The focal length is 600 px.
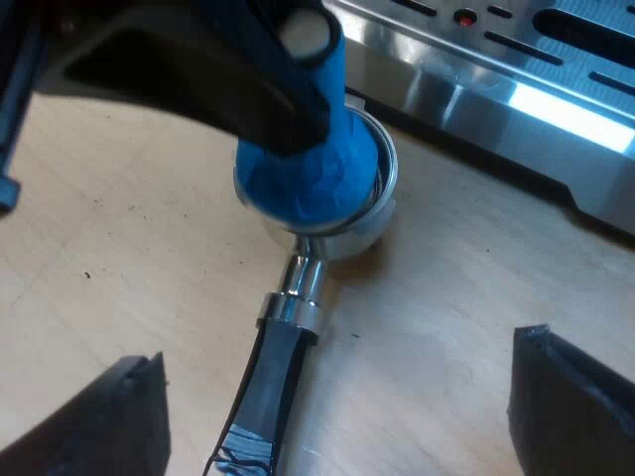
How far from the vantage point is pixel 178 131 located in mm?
327

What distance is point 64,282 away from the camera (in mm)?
287

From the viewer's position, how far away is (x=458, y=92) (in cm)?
27.0

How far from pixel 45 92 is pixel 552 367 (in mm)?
118

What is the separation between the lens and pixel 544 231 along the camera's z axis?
290mm

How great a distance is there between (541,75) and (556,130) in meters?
0.025

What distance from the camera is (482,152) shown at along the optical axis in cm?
29.0

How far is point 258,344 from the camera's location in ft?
0.763

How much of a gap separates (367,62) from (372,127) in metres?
0.061

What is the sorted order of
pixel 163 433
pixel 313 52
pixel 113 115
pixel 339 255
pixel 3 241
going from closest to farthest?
pixel 163 433, pixel 313 52, pixel 339 255, pixel 3 241, pixel 113 115

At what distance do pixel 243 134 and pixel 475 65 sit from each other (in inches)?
5.53

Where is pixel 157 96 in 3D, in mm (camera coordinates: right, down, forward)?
(-42, -38, 152)

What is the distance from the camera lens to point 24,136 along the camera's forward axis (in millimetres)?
329

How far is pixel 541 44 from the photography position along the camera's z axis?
0.884 feet

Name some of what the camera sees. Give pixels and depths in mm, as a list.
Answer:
- steel espresso machine (516, 89): 261 mm

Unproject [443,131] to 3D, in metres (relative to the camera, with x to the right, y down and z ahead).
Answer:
(0.056, -0.056, 0.290)

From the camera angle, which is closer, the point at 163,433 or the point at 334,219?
the point at 163,433

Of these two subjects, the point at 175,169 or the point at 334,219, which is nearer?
the point at 334,219
